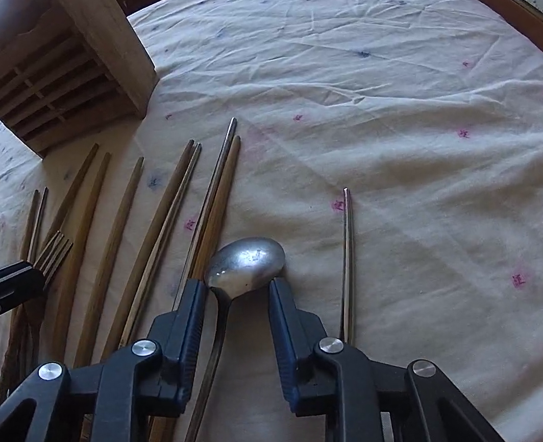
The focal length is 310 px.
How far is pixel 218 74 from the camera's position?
0.729ft

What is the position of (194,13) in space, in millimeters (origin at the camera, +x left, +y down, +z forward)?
(87, -252, 312)

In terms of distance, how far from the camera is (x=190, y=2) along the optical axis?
33.6cm

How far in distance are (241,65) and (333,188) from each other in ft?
0.45

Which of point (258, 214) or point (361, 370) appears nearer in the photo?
point (361, 370)

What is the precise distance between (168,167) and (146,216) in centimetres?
3.6

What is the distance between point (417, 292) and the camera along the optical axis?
0.370ft

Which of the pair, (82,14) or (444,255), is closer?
(444,255)

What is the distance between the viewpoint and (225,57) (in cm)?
23.3

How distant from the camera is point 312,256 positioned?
133 millimetres

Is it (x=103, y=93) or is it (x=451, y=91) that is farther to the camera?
(x=103, y=93)

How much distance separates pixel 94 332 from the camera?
139mm

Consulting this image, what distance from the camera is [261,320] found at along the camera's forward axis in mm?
124

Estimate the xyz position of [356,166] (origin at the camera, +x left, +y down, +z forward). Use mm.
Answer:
(-42, -26, 148)

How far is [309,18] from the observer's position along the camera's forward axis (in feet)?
0.76

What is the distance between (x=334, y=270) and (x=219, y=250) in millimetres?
54

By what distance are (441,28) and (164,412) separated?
0.28 metres
